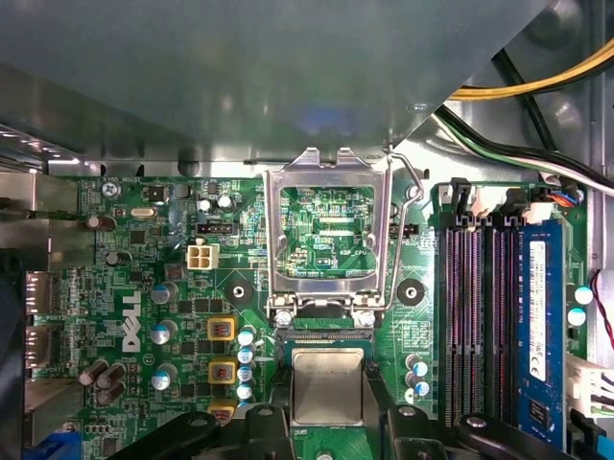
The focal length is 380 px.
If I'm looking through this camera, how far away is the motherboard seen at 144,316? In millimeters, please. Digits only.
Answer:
165
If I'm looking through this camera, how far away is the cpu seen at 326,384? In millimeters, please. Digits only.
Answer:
157
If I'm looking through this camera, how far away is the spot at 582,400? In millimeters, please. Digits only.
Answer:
147
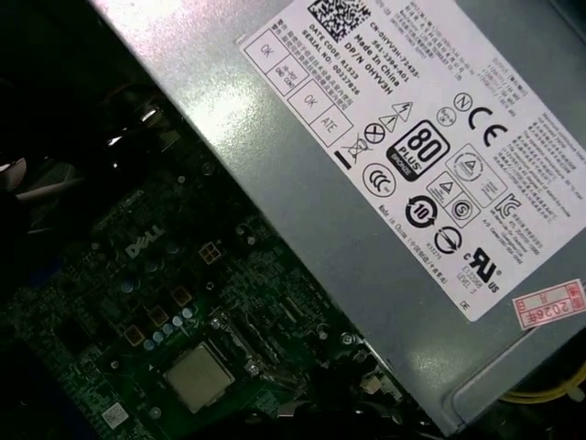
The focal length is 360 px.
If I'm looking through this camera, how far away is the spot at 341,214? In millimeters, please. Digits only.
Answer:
78
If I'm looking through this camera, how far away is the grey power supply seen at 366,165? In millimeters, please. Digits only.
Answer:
78
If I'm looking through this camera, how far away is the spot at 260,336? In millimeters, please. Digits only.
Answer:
218
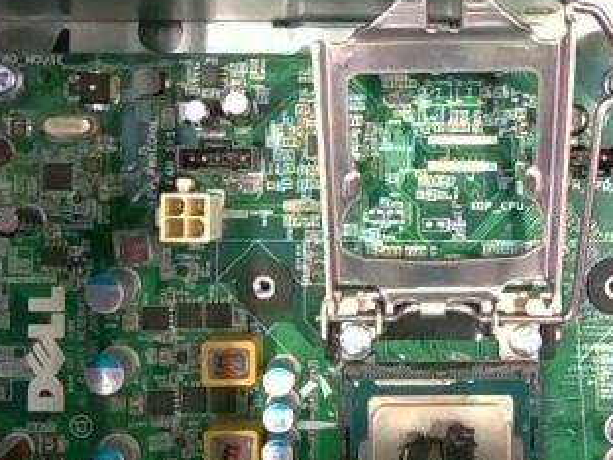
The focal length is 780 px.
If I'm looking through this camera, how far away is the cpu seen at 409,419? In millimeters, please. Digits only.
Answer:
158
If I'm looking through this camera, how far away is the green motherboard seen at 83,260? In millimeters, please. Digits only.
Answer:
173
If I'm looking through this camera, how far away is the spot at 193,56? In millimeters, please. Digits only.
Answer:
167
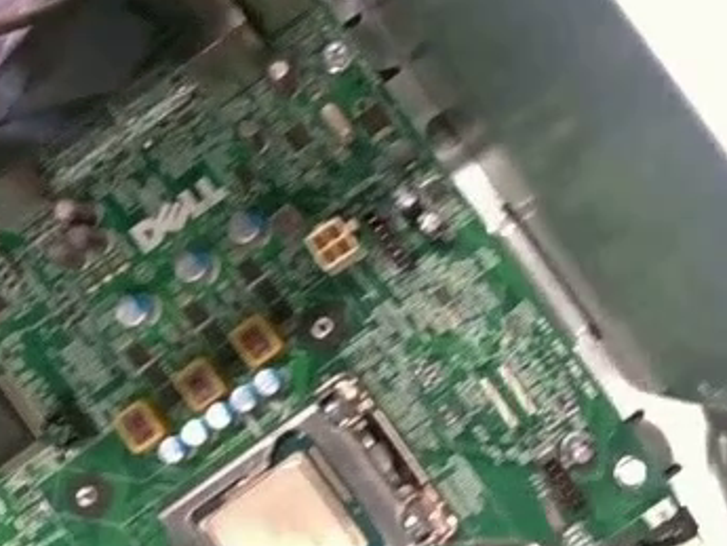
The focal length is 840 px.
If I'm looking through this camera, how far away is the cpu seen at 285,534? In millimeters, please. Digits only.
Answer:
211
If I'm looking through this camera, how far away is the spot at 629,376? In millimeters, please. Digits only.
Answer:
214
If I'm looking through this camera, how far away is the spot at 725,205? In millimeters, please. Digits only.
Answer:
82
